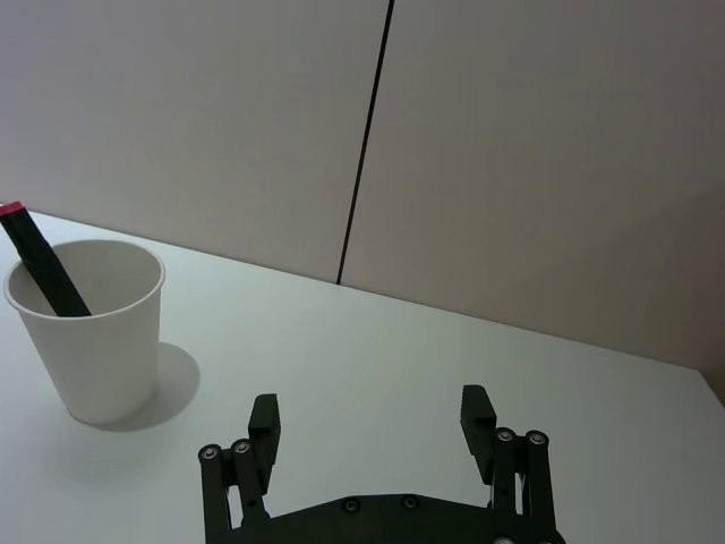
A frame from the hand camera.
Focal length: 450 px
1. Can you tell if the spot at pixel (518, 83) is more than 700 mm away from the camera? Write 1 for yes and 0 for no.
0
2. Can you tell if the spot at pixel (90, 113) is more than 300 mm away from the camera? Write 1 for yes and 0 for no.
1
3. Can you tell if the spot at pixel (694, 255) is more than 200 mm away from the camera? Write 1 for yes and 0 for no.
1
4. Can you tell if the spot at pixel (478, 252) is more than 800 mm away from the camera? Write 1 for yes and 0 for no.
0
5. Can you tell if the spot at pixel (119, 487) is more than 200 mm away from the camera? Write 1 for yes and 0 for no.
1
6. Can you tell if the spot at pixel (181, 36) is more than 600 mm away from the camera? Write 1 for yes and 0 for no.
0
